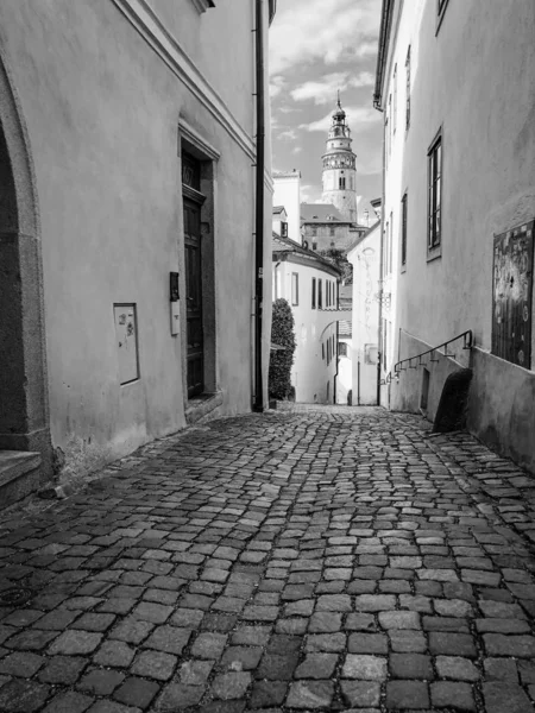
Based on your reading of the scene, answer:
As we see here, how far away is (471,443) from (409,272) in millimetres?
6964

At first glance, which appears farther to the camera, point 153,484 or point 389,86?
point 389,86

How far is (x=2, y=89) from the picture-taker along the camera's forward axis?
364 cm

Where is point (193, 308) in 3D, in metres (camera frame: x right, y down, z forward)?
(-0.97, -0.63, 8.08)

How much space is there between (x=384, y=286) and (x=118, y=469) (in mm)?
14919

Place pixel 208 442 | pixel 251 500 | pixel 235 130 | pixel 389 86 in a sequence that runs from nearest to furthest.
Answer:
pixel 251 500, pixel 208 442, pixel 235 130, pixel 389 86

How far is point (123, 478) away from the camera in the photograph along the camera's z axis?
4.72 meters

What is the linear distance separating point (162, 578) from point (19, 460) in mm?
1385

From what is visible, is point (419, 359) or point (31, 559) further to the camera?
point (419, 359)

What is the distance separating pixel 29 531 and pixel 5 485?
358mm

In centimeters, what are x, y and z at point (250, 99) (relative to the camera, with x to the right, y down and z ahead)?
(-28, -425, 1023)

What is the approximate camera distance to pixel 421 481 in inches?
182

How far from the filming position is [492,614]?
253 cm

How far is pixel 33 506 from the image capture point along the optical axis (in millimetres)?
3910

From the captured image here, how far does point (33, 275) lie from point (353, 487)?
2684mm

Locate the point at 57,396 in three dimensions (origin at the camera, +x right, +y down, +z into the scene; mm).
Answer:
(-1453, 276, 4285)

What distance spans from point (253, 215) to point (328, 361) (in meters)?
28.1

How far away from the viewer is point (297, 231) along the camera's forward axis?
34719 millimetres

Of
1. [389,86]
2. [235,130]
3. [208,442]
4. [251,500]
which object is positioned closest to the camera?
[251,500]

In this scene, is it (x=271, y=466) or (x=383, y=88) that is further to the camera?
(x=383, y=88)

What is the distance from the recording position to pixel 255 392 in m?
10.7

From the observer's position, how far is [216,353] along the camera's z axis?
8.52 meters

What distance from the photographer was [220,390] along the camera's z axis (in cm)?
866
